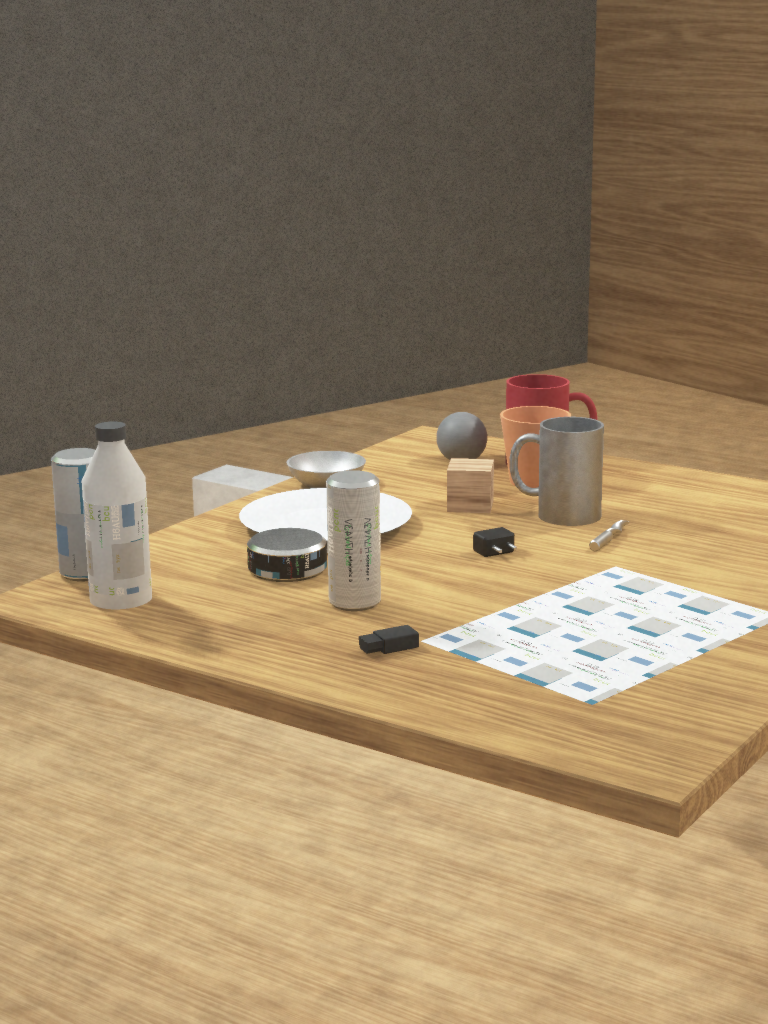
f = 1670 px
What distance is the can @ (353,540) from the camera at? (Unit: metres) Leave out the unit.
1.7

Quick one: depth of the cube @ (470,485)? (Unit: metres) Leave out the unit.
2.0

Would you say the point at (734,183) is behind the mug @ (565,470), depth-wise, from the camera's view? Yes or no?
Yes

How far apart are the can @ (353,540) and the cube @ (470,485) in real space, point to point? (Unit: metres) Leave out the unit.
0.4

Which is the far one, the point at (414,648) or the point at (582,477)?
point at (582,477)

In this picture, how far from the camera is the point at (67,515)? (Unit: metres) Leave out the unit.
1.7

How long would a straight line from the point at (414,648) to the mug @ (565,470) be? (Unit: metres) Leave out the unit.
0.4

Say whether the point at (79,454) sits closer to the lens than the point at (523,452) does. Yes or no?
Yes

